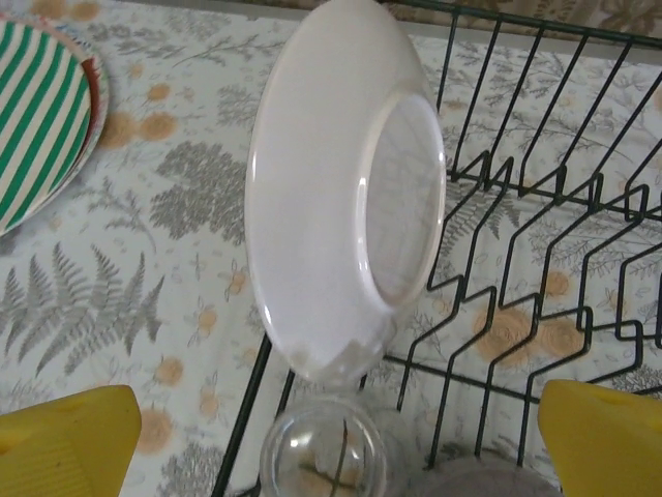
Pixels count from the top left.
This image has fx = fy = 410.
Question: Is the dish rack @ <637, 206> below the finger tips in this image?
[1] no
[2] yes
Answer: 1

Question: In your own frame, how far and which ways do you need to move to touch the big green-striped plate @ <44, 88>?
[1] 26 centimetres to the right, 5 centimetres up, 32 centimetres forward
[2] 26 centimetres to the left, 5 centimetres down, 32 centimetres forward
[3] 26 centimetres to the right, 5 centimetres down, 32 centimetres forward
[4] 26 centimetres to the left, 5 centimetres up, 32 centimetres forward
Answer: 4

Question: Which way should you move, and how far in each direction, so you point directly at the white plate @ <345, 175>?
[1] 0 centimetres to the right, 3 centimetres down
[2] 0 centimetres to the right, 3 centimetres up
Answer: 2

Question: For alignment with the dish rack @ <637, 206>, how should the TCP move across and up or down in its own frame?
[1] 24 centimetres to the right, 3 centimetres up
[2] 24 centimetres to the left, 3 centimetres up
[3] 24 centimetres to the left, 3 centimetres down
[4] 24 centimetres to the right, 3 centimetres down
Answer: 4

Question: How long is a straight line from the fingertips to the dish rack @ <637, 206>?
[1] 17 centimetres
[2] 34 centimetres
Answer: 2

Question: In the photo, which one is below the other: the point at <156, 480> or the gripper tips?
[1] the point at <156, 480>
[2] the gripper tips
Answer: 1

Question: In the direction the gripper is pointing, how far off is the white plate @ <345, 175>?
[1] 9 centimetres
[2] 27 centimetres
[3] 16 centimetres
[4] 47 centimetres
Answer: 1

